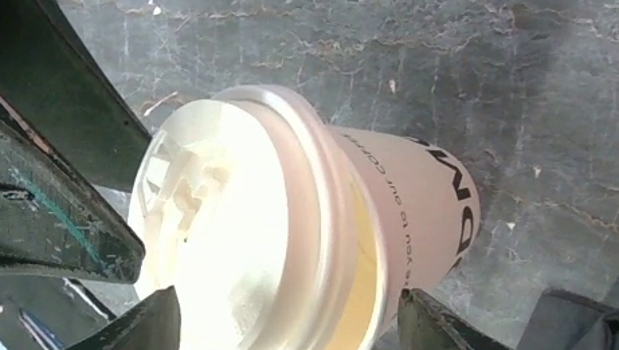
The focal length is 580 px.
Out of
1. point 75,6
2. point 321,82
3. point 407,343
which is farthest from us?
point 75,6

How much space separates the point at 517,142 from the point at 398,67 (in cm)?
6.2

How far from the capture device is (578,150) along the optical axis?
8.77 inches

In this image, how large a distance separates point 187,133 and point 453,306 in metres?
0.15

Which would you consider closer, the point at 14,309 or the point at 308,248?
the point at 308,248

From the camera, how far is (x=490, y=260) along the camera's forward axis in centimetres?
24.5

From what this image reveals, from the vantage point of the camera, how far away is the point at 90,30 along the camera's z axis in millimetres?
389

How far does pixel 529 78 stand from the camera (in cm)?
23.1

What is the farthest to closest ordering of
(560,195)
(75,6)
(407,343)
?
1. (75,6)
2. (560,195)
3. (407,343)

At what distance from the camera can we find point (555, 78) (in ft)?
0.74

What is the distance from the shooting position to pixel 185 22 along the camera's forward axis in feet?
1.10

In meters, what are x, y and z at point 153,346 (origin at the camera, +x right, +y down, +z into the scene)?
(-0.033, 0.036, 0.117)

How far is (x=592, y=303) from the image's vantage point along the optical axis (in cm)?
22.1

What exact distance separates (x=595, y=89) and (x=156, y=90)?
0.24 meters

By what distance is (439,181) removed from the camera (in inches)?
8.15

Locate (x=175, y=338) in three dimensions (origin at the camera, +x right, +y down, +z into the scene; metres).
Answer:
(-0.033, 0.040, 0.139)

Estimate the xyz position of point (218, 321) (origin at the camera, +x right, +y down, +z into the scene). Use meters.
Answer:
(-0.024, 0.039, 0.152)

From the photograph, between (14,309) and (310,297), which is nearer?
(310,297)

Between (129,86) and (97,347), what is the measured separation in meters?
0.30

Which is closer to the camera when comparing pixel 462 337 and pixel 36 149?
pixel 462 337

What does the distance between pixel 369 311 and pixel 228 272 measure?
0.04 m

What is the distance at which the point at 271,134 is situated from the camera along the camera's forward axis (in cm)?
14.5

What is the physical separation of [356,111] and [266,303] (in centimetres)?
15.4
